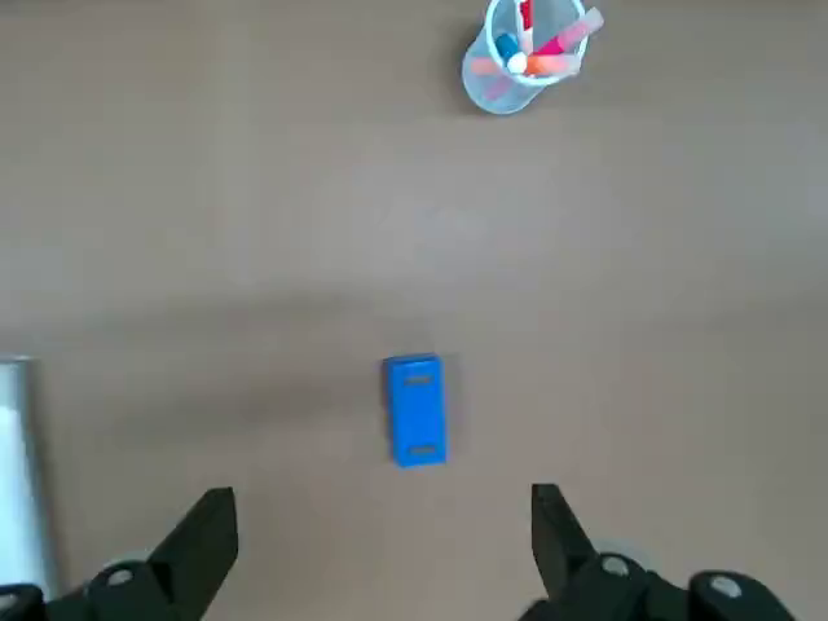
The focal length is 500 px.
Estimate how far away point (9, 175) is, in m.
0.471
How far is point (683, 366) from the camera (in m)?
0.566
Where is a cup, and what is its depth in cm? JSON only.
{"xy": [515, 79], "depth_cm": 42.7}
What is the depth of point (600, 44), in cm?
52.1
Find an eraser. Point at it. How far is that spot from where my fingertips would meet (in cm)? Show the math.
Where the fingertips would meet: at (388, 488), depth ~ 15.6 cm
Eraser: at (419, 410), depth ~ 50.1 cm
Forward = object depth - fingertip depth = 50.1 - 15.6 = 34.5 cm
Right of the fingertips ~ 1.3 cm
Down from the fingertips ~ 4.3 cm
Total distance = sqrt(forward**2 + right**2 + down**2) = sqrt(34.5**2 + 1.3**2 + 4.3**2) = 34.8 cm
